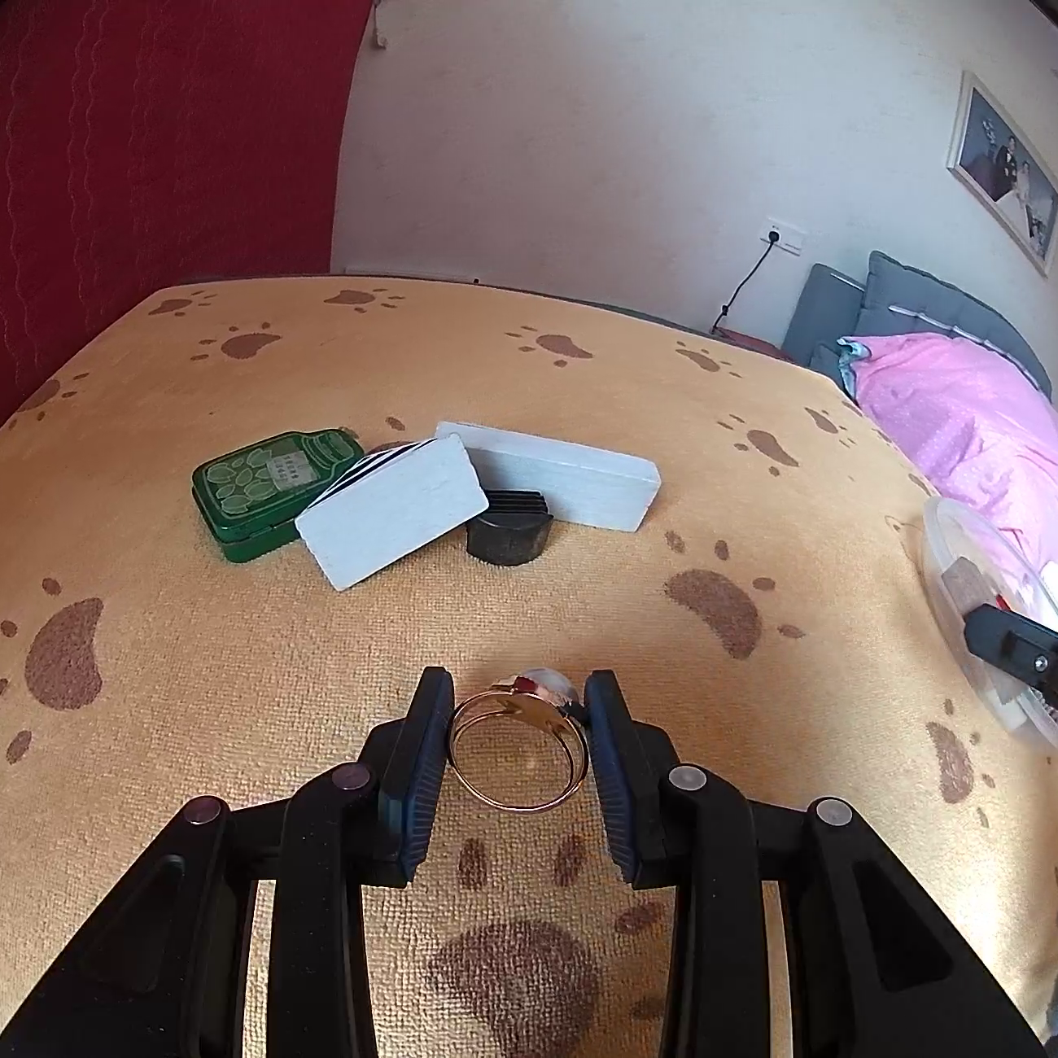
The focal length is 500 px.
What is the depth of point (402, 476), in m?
0.153
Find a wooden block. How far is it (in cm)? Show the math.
Position in the image: (417, 494)
Edge pixels: (310, 550), (469, 461)
Size in the image = √((469 − 310)² + (550 − 461)²) = 182 px
Real size ≈ 5.9 cm
Distance from the camera = focal length × real size / size in the image = 500 × 5.9 / 182 = 16.2 cm
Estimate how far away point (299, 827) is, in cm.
6.3
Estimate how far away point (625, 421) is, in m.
0.281
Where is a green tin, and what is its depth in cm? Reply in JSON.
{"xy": [250, 494], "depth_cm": 15.6}
